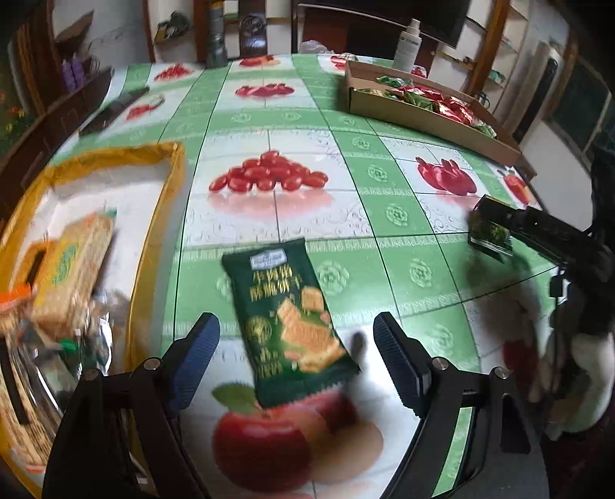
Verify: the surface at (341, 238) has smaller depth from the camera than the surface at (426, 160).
yes
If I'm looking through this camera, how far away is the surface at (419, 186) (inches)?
8 inches
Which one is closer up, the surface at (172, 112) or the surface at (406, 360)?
the surface at (406, 360)
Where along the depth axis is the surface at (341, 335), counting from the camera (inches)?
5 inches
